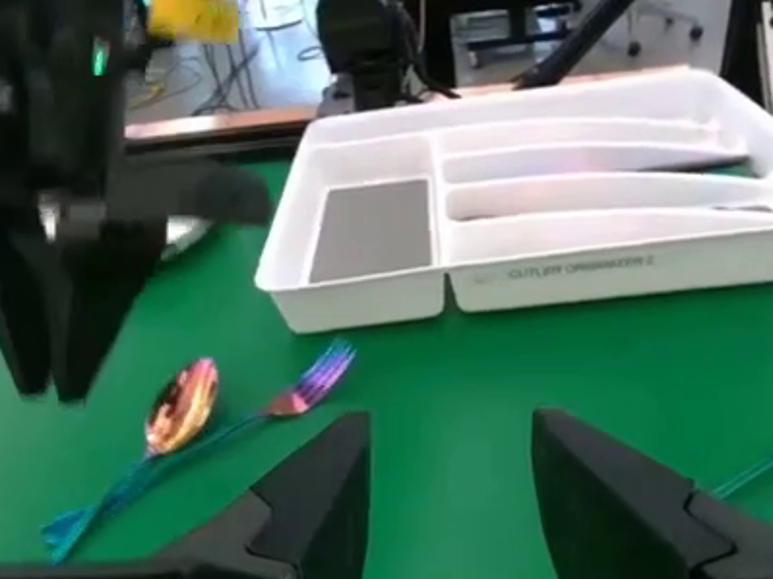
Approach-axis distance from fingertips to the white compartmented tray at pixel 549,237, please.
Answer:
0.335 m.
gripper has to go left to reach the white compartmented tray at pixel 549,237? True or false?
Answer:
False.
